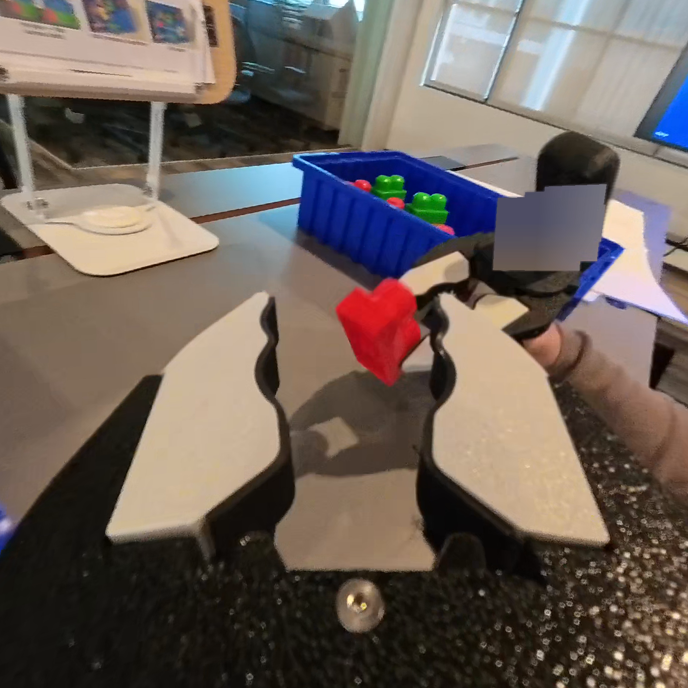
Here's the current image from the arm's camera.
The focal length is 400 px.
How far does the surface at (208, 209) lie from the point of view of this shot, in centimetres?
Approximately 59.9 cm.
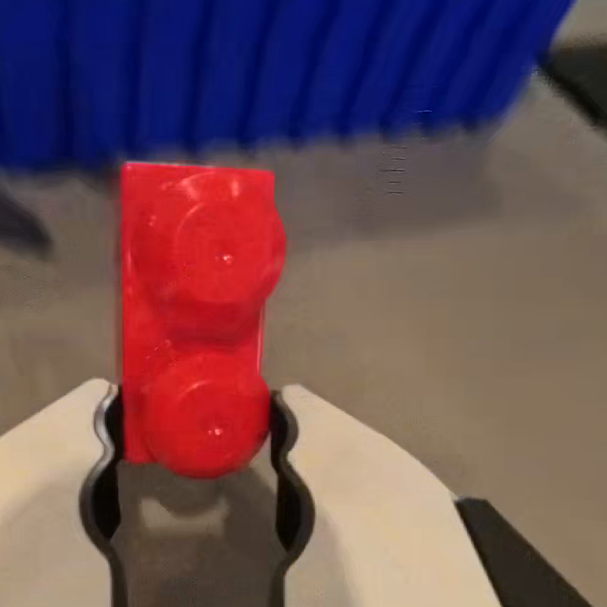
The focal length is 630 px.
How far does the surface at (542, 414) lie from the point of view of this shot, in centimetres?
Approximately 29.5 cm.
